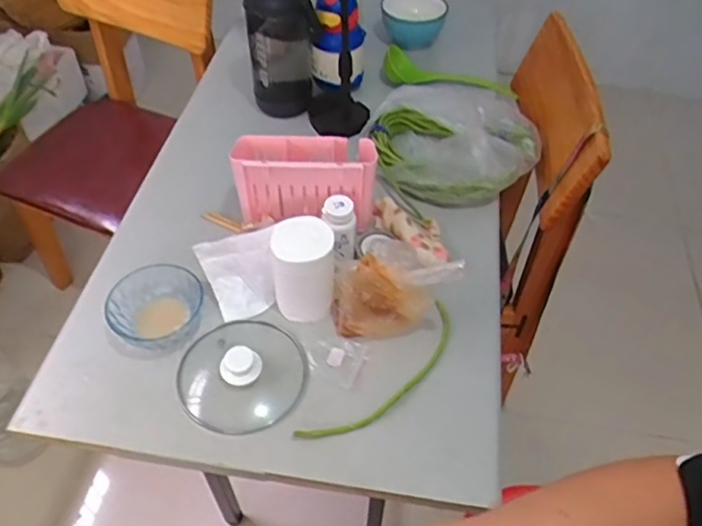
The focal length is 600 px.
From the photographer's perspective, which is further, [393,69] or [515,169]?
[393,69]

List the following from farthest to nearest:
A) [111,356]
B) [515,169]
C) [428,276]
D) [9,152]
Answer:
[9,152] > [515,169] > [111,356] > [428,276]

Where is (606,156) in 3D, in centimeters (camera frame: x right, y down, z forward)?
(39.1, -16.2, 91.2)

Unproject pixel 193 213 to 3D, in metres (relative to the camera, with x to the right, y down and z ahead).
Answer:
(-0.264, -0.083, 0.998)

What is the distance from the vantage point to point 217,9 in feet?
8.811

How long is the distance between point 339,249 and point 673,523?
58.3 cm

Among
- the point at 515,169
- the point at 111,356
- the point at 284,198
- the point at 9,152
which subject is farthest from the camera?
the point at 9,152

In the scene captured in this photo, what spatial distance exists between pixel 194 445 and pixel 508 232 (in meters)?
0.967

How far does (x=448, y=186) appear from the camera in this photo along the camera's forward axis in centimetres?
99.1

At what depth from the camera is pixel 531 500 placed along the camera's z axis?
0.369 meters

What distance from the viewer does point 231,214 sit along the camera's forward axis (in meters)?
1.012

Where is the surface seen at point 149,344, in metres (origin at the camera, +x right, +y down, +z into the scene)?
(-0.261, 0.106, 0.773)

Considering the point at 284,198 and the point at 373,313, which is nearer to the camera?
the point at 373,313

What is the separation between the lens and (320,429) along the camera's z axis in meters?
0.732

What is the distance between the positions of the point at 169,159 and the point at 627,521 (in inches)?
35.04

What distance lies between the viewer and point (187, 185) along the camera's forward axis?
3.339 ft

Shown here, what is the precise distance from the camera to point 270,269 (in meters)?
0.826

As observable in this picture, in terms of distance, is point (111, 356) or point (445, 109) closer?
point (111, 356)

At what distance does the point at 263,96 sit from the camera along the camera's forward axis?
114.7cm

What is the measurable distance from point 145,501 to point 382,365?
3.010 feet

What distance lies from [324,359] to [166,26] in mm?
983

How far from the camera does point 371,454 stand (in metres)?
0.710

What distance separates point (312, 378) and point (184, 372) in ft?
0.578
